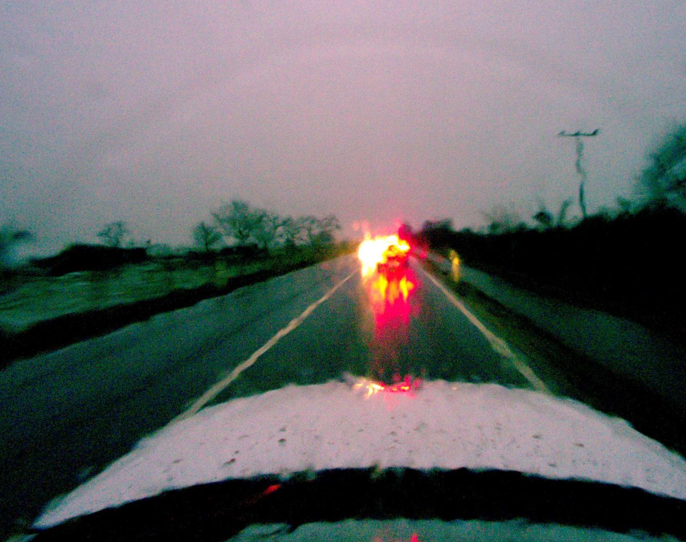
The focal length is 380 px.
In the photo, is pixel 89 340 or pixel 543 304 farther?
pixel 543 304

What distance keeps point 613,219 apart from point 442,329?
136ft

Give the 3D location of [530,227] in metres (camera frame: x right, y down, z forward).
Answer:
(9.68, -2.17, 18.18)

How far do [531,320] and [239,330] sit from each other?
5542 mm

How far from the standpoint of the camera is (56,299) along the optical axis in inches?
828

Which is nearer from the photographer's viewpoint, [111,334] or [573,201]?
[111,334]

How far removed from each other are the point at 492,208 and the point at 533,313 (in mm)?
15444

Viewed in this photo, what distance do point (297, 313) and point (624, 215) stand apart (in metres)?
51.2

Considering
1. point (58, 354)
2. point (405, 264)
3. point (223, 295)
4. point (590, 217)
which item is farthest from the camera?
point (590, 217)

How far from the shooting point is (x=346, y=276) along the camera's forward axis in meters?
15.4

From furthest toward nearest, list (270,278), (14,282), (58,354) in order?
(14,282) → (270,278) → (58,354)

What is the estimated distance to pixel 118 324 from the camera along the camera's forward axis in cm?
910

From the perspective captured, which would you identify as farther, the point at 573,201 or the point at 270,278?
the point at 270,278

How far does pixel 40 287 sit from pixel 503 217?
1216 inches

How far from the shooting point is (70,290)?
2543 centimetres

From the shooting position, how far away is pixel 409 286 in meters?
20.3

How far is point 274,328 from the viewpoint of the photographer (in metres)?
6.68

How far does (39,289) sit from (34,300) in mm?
7638

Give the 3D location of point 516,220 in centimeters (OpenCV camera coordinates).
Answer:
(1071, -302, 2182)

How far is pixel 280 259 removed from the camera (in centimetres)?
3258

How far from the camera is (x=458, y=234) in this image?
140 feet

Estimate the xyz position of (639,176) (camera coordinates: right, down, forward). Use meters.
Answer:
(28.56, -8.87, 32.38)

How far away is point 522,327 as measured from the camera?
653 cm
